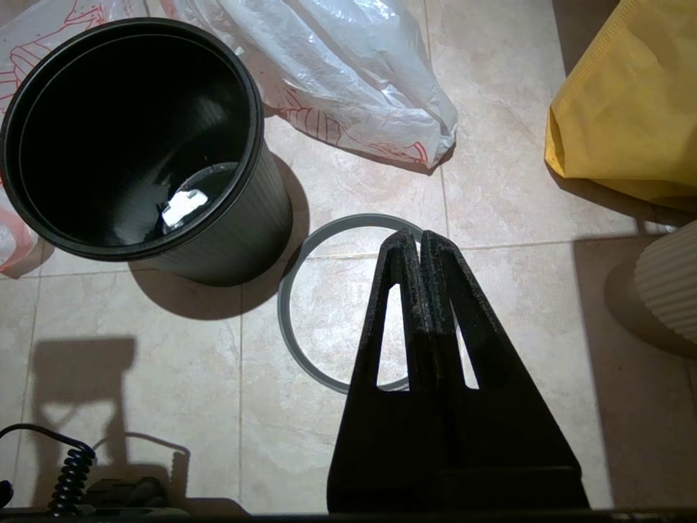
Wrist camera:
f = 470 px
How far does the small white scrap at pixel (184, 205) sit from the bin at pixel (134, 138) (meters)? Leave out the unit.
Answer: 0.128
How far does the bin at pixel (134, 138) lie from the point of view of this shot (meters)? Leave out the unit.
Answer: 0.618
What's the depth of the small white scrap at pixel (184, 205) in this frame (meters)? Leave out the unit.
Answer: 0.718
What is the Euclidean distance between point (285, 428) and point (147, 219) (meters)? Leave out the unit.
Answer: 0.355
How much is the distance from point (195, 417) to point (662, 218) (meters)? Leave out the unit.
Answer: 0.725
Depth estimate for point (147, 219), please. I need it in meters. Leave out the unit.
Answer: 0.689
